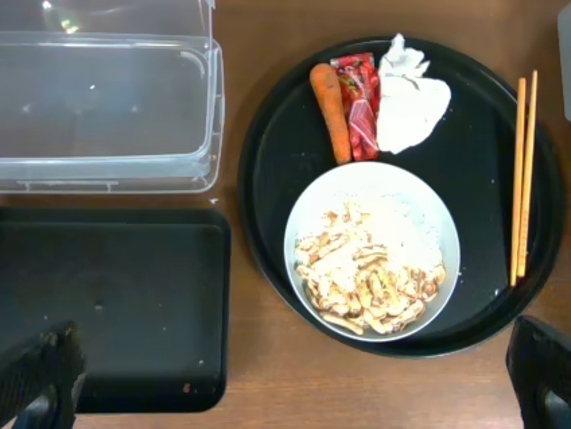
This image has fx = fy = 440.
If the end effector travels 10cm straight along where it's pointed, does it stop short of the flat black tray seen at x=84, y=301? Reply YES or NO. YES
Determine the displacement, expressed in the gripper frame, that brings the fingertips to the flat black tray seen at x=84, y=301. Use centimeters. left: 22.4cm, down: 23.1cm and forward: 27.9cm
